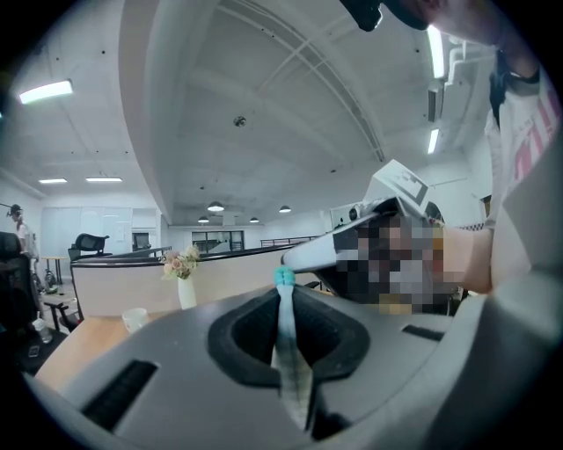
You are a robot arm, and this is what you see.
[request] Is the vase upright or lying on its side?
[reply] Upright
[request] Is the point at (327, 252) nearer than 0.2 feet to the camera or not? (Y/N)
[reply] N
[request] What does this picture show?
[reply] A wide-angle view from a gripper holding a pale item with a teal tip, with a person at the right, a table with a vase of flowers and a white cup, and an office behind.
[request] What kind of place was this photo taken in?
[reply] An open-plan office
